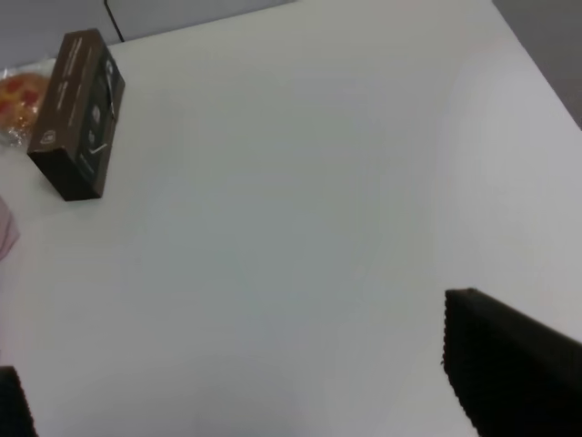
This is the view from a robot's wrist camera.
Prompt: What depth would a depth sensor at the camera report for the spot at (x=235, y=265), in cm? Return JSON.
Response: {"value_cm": 34.5}

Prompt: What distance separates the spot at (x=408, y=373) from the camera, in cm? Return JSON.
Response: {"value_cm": 28.8}

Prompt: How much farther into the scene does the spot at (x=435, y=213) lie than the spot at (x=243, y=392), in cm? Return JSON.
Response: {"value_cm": 5.4}

